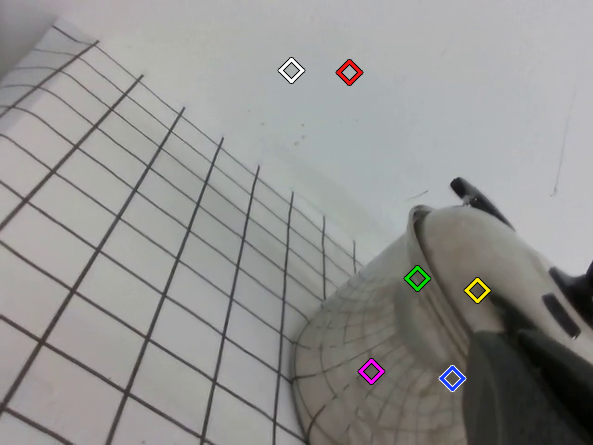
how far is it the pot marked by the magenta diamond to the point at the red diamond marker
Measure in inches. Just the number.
12.0
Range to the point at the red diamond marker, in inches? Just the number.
20.8
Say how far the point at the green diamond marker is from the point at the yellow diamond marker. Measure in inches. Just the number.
1.4
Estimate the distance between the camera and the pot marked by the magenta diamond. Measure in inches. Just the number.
12.9
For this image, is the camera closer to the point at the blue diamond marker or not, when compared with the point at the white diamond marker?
Yes.
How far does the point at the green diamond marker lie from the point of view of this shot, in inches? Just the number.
12.8
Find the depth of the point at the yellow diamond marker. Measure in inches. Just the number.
12.0
